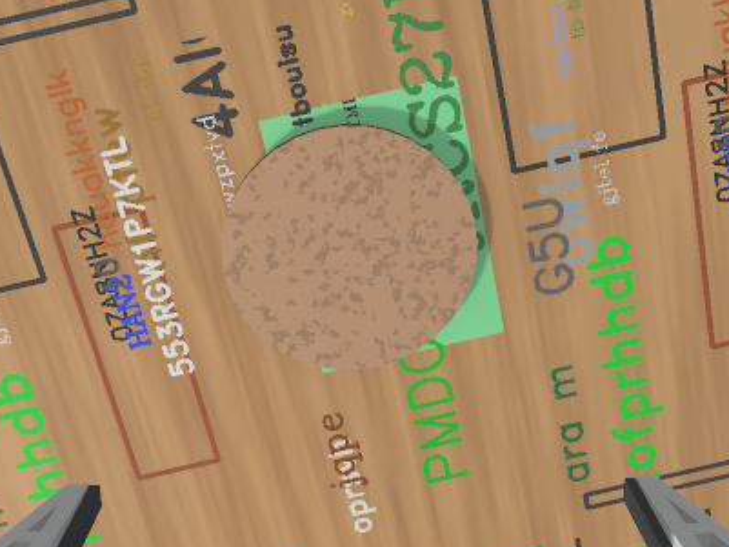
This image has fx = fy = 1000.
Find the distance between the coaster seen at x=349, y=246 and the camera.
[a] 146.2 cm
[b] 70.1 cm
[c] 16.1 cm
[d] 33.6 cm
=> [d] 33.6 cm
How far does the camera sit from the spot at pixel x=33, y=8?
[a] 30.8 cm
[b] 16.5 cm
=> [a] 30.8 cm
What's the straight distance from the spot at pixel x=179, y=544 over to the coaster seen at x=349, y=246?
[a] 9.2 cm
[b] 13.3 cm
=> [b] 13.3 cm
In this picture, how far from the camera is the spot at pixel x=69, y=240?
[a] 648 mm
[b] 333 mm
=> [b] 333 mm
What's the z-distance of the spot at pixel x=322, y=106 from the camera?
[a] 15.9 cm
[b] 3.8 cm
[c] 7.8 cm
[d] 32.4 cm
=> [d] 32.4 cm
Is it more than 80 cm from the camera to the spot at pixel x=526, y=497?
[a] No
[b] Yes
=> [a] No
